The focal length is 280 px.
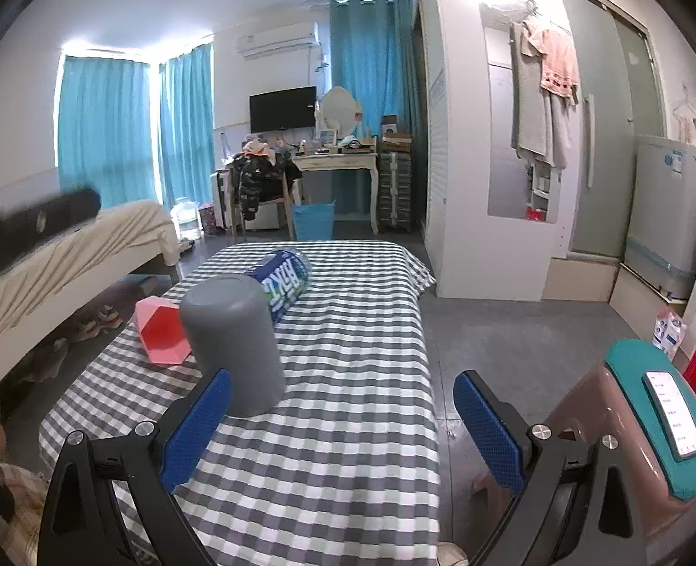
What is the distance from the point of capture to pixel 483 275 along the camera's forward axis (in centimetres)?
131.8

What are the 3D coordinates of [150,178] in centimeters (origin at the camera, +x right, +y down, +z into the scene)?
(-254.4, -137.6, 283.2)

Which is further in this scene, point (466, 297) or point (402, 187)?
point (402, 187)

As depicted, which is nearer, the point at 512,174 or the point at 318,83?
the point at 512,174

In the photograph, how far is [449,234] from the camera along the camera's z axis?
1262mm

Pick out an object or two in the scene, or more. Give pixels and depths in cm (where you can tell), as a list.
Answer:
- phone (670, 418)
- cups (233, 341): 17.6 cm

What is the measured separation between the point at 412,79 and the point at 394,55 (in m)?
0.325

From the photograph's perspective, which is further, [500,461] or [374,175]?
[374,175]

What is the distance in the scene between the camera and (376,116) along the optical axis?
2.387 m

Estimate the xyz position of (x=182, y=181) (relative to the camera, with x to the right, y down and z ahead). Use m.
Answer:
(-2.150, -1.335, 3.082)

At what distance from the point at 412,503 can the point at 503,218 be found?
1.322m

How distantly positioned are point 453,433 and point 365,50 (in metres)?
3.054

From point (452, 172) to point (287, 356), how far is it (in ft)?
3.777

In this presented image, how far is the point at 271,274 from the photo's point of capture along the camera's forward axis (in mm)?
307

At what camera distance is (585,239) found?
1.155 metres

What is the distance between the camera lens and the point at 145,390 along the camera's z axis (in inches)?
8.62

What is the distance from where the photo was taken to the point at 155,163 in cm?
286.6

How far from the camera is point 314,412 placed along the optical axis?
208mm
